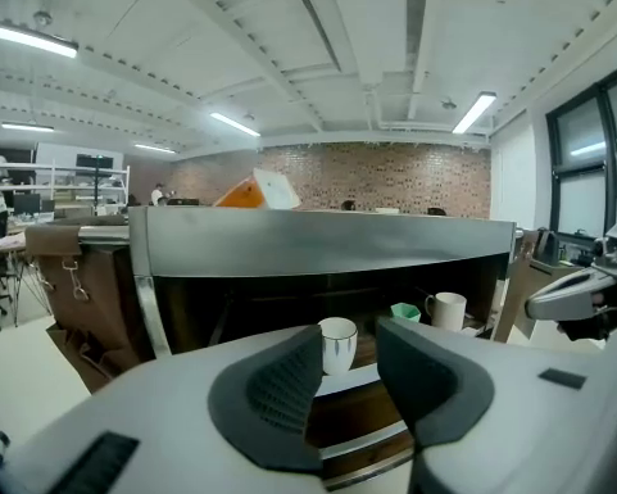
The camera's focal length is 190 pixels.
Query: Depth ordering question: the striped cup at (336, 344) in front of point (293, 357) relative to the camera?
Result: No.
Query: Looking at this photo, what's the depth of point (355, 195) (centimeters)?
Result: Roughly 363.7 cm.
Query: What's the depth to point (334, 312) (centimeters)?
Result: Roughly 58.2 cm.
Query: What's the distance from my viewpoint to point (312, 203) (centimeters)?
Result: Roughly 396.9 cm.
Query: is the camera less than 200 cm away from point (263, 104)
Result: No.
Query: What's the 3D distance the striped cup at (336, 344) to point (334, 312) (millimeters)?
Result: Roughly 270 mm.
